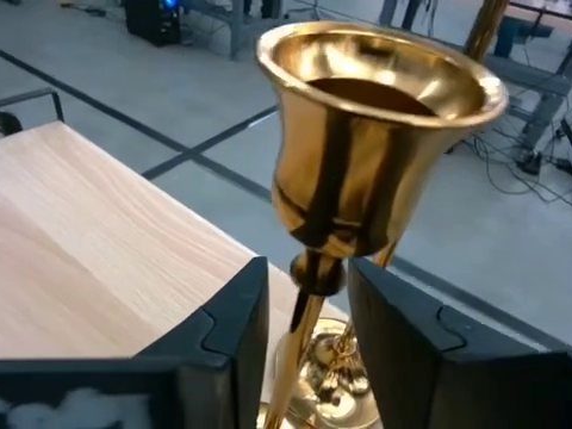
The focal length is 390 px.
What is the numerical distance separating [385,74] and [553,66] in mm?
3378

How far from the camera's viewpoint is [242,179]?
1.999 meters

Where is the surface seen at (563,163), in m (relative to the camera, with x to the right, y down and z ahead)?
(1.815, -0.332, 2.552)

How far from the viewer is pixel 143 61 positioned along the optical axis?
9.693 ft

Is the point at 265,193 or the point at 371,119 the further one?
the point at 265,193

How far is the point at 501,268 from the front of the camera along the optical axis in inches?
69.80

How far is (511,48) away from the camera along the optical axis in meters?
2.613

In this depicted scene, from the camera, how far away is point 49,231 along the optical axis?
10.58 inches

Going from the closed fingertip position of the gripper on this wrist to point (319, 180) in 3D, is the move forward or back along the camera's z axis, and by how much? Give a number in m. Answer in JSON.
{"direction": "back", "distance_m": 0.038}

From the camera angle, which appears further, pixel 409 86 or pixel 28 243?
pixel 28 243

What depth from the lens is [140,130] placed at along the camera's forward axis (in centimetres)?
222.9

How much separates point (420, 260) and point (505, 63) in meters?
1.447

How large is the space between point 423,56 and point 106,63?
3.252 meters

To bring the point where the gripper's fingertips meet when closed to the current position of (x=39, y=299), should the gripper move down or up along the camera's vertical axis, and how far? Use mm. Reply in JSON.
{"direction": "down", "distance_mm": 33}

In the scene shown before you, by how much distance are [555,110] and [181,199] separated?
228.5cm

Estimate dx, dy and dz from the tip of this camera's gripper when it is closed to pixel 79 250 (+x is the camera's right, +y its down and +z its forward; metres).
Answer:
(-0.149, 0.007, 0.151)

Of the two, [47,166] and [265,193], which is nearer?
[47,166]

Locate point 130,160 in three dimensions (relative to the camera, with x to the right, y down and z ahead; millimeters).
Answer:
(-811, -283, 2000)

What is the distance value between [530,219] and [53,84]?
301.3 centimetres

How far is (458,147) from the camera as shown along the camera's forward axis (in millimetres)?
2590

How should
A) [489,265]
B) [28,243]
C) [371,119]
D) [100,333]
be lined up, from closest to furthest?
[371,119], [100,333], [28,243], [489,265]

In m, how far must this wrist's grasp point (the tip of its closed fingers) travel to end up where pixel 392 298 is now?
0.032

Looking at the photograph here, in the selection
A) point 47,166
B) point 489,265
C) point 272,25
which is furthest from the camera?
point 272,25

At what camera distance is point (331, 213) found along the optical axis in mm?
75

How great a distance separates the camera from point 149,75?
2.770m

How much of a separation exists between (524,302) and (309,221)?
1890 millimetres

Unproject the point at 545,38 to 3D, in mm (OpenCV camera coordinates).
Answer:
(2067, -1403, 3093)
